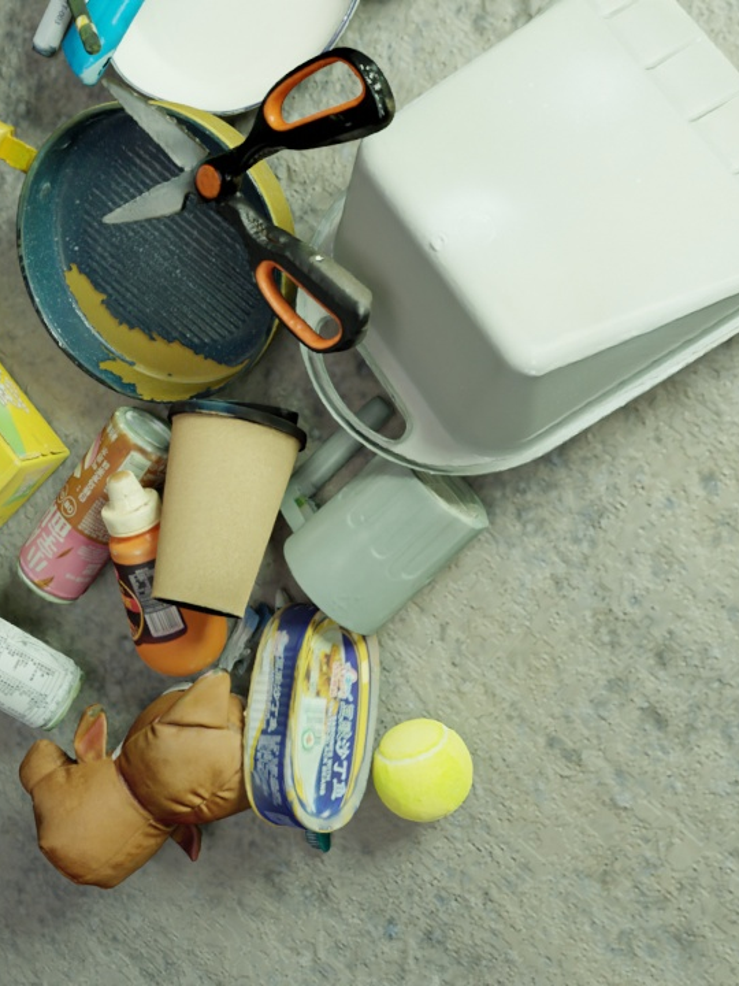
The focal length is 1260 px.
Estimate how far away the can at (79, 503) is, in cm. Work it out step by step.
Edges: (158, 417), (38, 596)
Real size across the view ≈ 15.3 cm
Size in pixels = √((158 - 38)² + (596 - 417)²) = 216 px
Depth = focal length × real size / size in pixels = 1260 × 15.3 / 216 = 89.2 cm
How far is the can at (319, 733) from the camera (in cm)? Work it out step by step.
Edges: (312, 605), (294, 827)
Real size across the view ≈ 14.5 cm
Size in pixels = √((312 - 294)² + (827 - 605)²) = 223 px
Depth = focal length × real size / size in pixels = 1260 × 14.5 / 223 = 81.9 cm
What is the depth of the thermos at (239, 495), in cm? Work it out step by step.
Edges: (240, 402), (218, 614)
Real size across the view ≈ 13.7 cm
Size in pixels = √((240 - 218)² + (614 - 402)²) = 213 px
Depth = focal length × real size / size in pixels = 1260 × 13.7 / 213 = 81.0 cm
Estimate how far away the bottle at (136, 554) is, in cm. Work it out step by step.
Edges: (107, 481), (210, 667)
Real size across the view ≈ 14.5 cm
Size in pixels = √((210 - 107)² + (667 - 481)²) = 213 px
Depth = focal length × real size / size in pixels = 1260 × 14.5 / 213 = 85.8 cm
